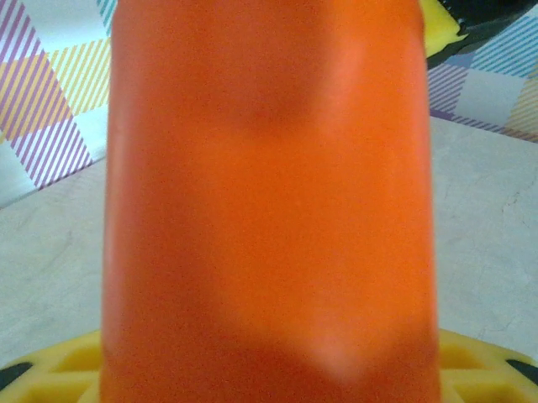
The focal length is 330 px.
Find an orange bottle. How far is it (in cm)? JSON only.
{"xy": [269, 211], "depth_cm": 4.9}
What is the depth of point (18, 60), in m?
0.401
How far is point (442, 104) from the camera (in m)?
0.647
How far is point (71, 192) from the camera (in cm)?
46.3
